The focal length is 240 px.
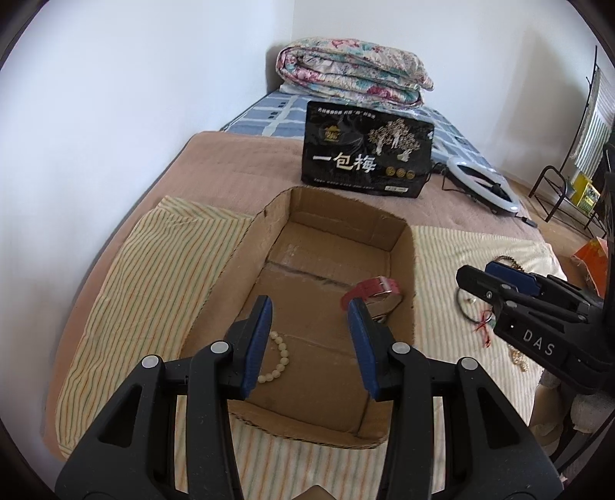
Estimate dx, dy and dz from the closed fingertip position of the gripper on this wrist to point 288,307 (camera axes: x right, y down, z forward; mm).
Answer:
(-22, 36, 121)

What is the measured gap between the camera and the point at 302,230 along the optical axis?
32.6 centimetres

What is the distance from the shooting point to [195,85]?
0.436 meters

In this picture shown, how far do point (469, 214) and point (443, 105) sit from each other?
4.461ft

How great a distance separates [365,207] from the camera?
0.292m

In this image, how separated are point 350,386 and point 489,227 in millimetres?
441

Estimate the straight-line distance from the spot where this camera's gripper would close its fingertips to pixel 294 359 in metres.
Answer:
0.115

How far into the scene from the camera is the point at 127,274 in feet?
0.812

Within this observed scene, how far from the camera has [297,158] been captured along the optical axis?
47.9 cm

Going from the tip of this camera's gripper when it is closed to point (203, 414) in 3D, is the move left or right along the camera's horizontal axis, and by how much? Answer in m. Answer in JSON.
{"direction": "left", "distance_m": 0.026}

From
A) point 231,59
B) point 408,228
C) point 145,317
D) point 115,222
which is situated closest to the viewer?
point 145,317

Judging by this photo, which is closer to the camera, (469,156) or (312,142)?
(312,142)

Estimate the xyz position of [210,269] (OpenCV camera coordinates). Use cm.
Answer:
(-12.0, 3.2, 27.3)

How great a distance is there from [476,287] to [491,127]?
1.925 metres

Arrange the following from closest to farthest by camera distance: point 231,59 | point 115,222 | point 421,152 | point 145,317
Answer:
point 145,317
point 115,222
point 421,152
point 231,59

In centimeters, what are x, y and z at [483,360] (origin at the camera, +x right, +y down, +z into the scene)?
(22.5, 15.1, 21.4)

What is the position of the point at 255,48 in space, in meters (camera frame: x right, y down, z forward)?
(-0.206, -0.753, 0.675)

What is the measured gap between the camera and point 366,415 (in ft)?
0.574

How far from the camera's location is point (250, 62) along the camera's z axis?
0.686m

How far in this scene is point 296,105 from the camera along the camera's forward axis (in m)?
0.825

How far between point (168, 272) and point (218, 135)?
394mm

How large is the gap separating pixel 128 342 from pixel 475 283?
0.337 metres

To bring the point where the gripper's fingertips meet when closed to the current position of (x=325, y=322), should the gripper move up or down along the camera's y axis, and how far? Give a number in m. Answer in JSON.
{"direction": "down", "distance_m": 0.050}

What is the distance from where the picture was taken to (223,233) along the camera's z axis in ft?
1.028

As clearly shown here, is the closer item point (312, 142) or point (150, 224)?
point (150, 224)

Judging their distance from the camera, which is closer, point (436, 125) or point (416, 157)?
point (416, 157)

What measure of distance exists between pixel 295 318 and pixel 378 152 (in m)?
0.310
